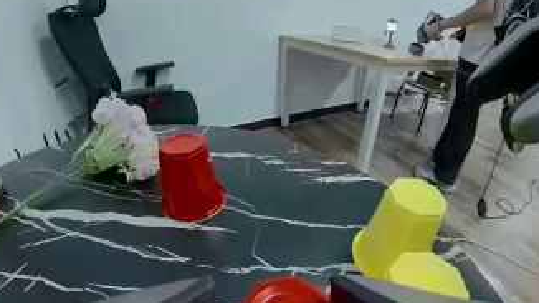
Query: How long is the red cup located at 192,196 physically?
Result: approximately 0.092m
Query: width of the red cup located at 192,196?
Result: approximately 0.054m
Query: Compute the depth of the red cup located at 192,196 in camera coordinates.
Result: approximately 0.246m
